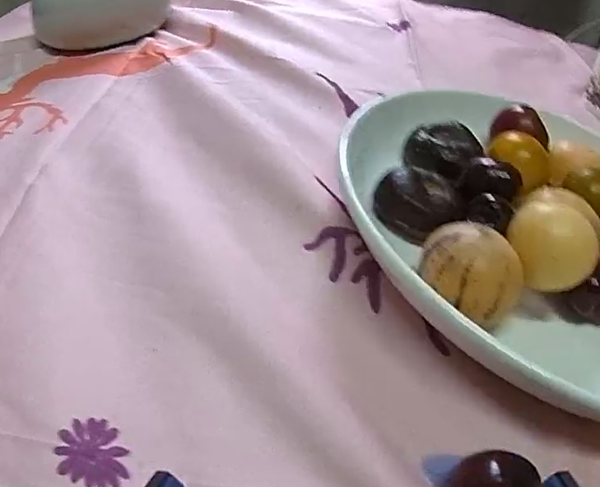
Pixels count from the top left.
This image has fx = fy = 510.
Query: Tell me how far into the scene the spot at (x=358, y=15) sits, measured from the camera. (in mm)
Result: 531 mm
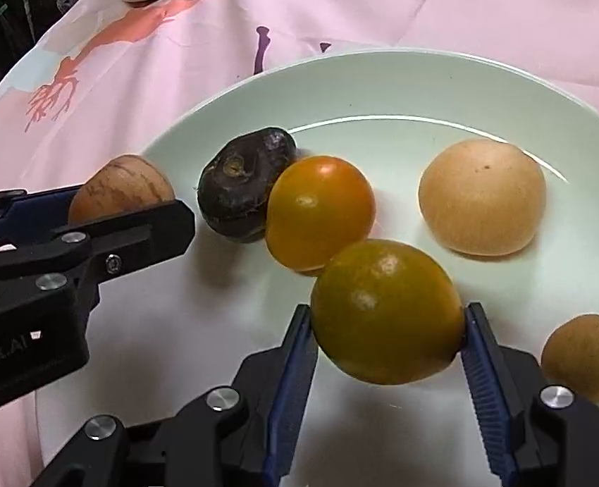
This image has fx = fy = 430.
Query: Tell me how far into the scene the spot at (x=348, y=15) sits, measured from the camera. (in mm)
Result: 257 mm
